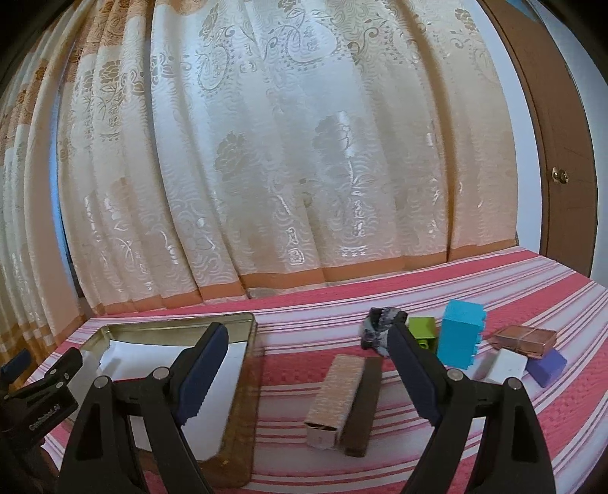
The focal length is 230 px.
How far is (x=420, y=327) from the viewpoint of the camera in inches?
8.74

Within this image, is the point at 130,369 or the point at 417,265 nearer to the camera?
the point at 130,369

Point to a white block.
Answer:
(505,367)

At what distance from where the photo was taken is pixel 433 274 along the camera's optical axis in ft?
1.300

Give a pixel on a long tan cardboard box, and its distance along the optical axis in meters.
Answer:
[334,399], 0.148 meters

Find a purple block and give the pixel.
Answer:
(549, 367)

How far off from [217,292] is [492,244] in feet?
2.036

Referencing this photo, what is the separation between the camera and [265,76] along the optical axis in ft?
0.967

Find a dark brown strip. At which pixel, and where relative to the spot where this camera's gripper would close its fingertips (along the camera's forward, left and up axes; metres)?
[363, 407], offset (0.024, -0.043, -0.076)

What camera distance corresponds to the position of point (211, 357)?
0.090 meters

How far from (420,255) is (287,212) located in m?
0.273

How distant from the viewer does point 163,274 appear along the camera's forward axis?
40.4cm

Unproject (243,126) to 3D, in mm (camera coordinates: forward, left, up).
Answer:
(329, 103, 222)

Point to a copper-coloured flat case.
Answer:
(524, 340)

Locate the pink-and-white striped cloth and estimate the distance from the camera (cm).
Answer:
(304, 327), 31.9 cm

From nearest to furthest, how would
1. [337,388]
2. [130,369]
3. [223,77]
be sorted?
[337,388], [130,369], [223,77]

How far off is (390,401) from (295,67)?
49.5 centimetres

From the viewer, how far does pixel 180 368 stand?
7.2 centimetres

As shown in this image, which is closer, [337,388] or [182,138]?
[337,388]

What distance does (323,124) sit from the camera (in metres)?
0.340

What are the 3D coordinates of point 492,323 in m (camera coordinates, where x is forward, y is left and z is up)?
(0.227, -0.243, -0.080)

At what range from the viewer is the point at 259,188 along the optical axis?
0.367m

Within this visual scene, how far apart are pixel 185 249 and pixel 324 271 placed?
263 mm
